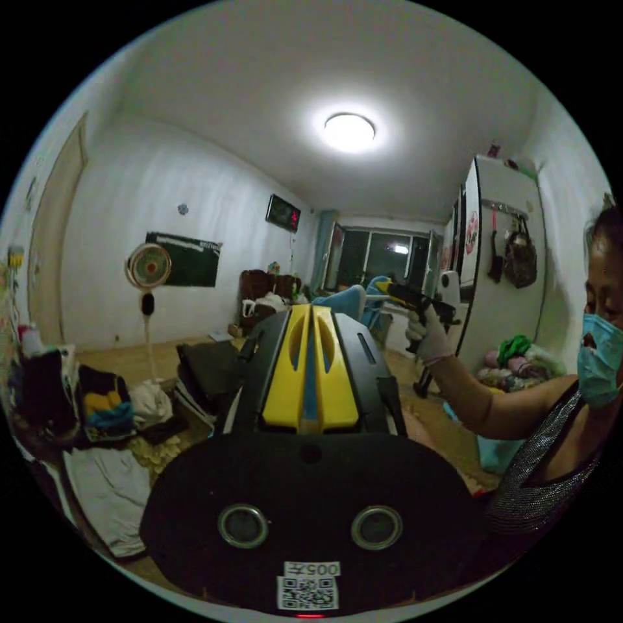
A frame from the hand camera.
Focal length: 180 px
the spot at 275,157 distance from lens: 2.280 metres.
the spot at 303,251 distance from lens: 4.180 metres.
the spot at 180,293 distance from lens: 2.293 metres.
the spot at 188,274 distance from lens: 2.338 metres.
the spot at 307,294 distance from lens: 4.203 metres.
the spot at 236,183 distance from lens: 2.475 metres.
